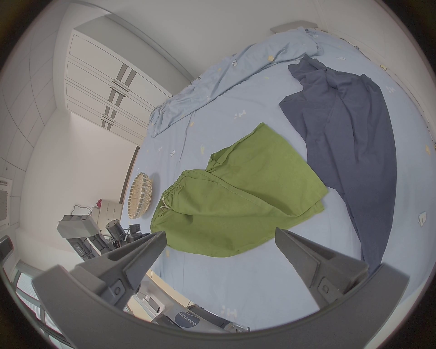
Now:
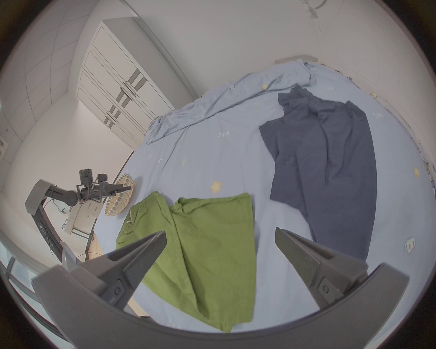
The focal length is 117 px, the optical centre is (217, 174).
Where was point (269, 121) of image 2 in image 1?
[288, 97]
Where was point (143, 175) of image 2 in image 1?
[158, 170]
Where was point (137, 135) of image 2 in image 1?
[138, 130]
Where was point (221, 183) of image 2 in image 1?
hidden
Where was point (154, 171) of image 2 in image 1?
[170, 165]
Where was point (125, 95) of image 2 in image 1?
[116, 94]
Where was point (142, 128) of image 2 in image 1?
[142, 122]
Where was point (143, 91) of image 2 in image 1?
[135, 84]
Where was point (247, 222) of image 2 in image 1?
[289, 206]
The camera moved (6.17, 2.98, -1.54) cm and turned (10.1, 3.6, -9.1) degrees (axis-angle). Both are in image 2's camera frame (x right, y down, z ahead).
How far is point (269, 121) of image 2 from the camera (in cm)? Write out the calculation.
Match in image 1: (288, 97)
Lens distortion: too large to triangulate
Estimated depth ≈ 36.7 cm
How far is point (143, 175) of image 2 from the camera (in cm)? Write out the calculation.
Match in image 1: (158, 170)
Lens distortion: too large to triangulate
Estimated depth ≈ 64.7 cm
